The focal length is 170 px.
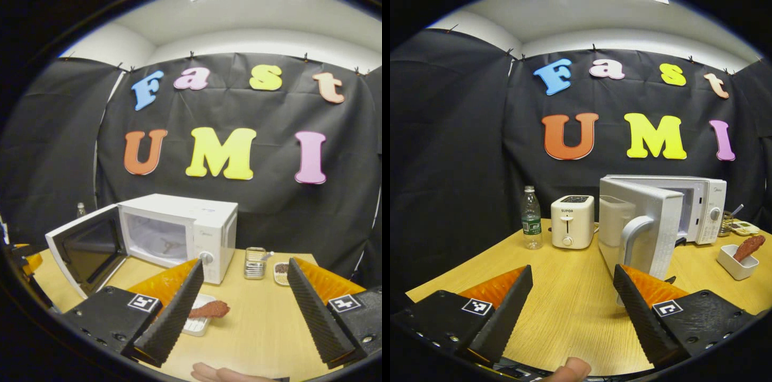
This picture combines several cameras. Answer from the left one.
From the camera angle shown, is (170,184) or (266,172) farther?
(170,184)

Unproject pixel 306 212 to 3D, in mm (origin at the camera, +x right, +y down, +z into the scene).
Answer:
(562, 126, 694)

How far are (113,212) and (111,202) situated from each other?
0.516m

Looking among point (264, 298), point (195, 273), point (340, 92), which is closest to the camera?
point (195, 273)

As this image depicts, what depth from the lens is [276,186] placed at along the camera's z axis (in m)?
0.749

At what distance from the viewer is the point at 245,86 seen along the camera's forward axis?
30.76 inches

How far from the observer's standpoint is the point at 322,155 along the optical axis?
636mm

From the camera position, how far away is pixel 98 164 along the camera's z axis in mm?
1061

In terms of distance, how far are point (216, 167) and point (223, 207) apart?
292mm

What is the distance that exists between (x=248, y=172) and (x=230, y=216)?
355 millimetres

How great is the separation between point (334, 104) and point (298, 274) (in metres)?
1.049

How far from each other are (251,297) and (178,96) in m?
1.181

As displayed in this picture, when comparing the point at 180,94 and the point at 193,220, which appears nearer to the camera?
the point at 193,220

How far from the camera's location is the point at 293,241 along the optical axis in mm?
726

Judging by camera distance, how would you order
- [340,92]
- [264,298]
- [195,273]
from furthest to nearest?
[340,92] > [264,298] > [195,273]

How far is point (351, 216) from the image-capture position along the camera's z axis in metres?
0.574

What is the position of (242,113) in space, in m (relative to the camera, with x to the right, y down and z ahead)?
(0.250, -0.477, 0.801)

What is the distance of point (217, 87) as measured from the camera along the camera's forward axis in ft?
2.773

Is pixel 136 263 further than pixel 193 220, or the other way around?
pixel 136 263

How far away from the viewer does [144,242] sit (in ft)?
2.372

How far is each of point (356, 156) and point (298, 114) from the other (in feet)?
1.343

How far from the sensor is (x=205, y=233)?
45.9 cm

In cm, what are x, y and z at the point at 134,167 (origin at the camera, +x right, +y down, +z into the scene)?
(-35.3, -16.3, 99.5)
